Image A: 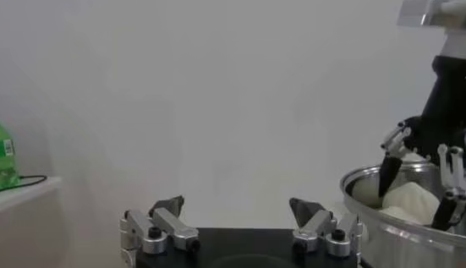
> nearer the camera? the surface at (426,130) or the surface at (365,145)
the surface at (426,130)
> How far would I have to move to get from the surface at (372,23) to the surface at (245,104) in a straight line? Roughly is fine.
~0.32 metres
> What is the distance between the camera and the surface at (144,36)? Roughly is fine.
~0.67 metres
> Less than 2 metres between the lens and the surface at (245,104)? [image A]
yep
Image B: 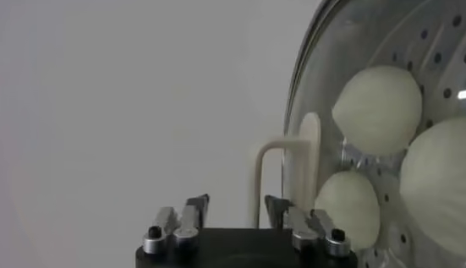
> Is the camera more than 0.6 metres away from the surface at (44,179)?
nope
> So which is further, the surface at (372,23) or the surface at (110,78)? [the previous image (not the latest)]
the surface at (110,78)
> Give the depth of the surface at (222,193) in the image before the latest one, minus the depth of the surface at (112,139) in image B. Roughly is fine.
0.22 metres
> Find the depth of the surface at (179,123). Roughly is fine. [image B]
~0.48 metres
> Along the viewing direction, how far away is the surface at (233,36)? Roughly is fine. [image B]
~0.48 metres
